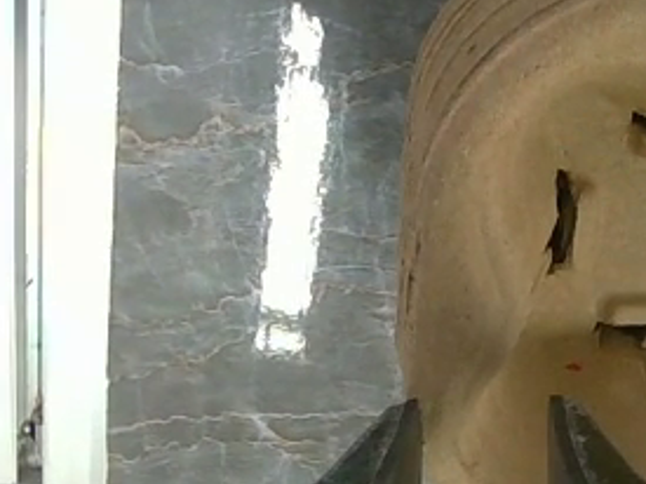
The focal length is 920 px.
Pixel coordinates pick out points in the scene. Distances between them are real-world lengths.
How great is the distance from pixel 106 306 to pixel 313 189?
7.0 cm

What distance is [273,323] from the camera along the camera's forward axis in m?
0.275

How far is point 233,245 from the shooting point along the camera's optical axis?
266mm

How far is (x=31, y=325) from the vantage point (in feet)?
0.989

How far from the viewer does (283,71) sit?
24.7cm

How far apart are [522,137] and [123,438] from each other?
0.193 m

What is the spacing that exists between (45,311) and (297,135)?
0.101 metres

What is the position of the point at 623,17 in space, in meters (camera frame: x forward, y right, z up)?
(0.124, 0.041, 0.031)

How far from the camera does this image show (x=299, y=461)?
0.293m

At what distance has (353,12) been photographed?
0.240m

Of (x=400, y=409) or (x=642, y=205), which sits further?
(x=642, y=205)

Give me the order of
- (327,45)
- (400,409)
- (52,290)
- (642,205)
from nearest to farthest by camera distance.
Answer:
(400,409) → (642,205) → (327,45) → (52,290)

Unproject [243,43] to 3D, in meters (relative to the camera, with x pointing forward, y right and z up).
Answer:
(0.245, -0.019, 0.050)

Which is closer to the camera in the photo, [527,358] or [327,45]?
[527,358]

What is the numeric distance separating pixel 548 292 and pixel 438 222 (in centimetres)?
5.8

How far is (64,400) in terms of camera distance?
0.306 meters

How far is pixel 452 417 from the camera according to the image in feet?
0.497

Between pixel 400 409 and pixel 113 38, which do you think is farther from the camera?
pixel 113 38

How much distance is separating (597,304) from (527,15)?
0.245ft

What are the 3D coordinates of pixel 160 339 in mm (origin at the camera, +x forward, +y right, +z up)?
(279, -46, -29)

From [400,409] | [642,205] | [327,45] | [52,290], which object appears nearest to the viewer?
[400,409]

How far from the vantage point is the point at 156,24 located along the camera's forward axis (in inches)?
9.66

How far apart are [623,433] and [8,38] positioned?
193mm
